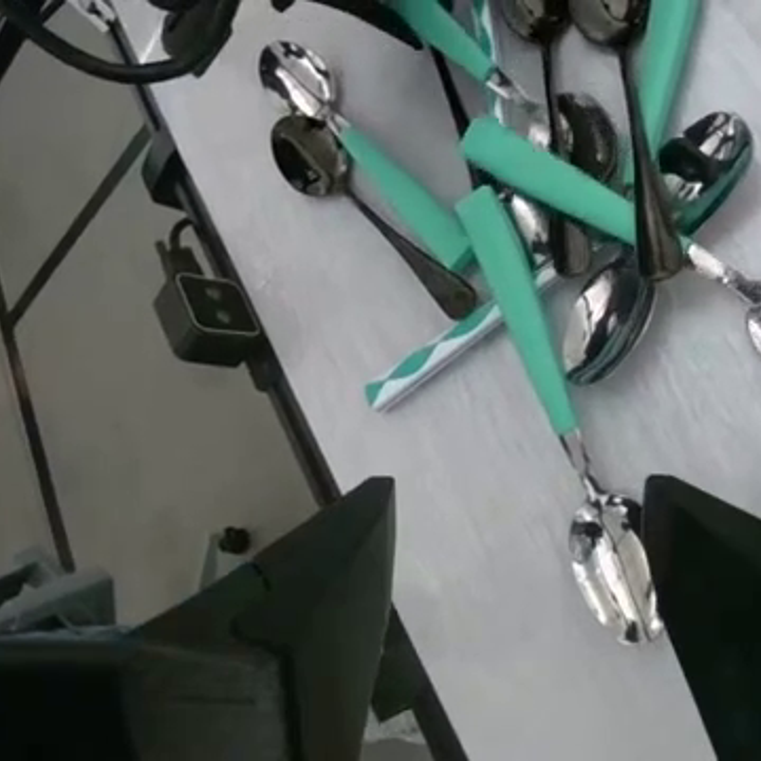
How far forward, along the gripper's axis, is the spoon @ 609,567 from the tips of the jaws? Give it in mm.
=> 127 millimeters
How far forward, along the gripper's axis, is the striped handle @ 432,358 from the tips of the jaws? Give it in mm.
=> 210 millimeters
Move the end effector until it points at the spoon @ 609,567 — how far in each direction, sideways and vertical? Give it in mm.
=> right by 51 millimeters and down by 103 millimeters
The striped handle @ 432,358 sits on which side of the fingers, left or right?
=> left
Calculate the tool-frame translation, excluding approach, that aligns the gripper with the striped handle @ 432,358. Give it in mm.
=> left by 19 millimeters and down by 46 millimeters
